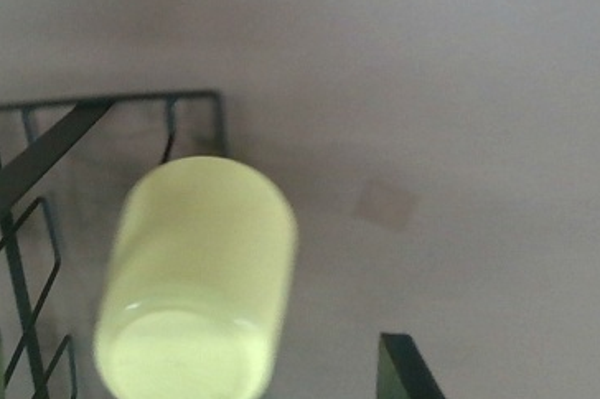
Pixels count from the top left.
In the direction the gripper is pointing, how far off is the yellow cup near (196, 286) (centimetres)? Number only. 4.6
